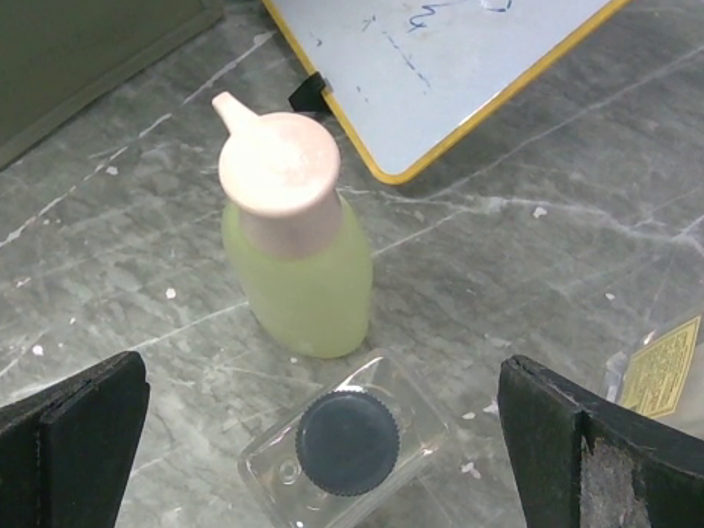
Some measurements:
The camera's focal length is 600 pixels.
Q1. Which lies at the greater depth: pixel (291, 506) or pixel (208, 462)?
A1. pixel (208, 462)

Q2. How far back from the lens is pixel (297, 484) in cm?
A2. ~20.6 centimeters

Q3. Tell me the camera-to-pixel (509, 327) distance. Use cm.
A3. ~39.8 centimeters

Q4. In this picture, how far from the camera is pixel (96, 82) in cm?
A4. ~46.7 centimeters

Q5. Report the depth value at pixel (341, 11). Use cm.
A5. ~44.0 centimeters

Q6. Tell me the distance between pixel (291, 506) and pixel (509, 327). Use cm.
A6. ~23.5 centimeters

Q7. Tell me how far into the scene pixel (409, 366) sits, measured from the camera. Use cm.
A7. ~38.8 centimeters

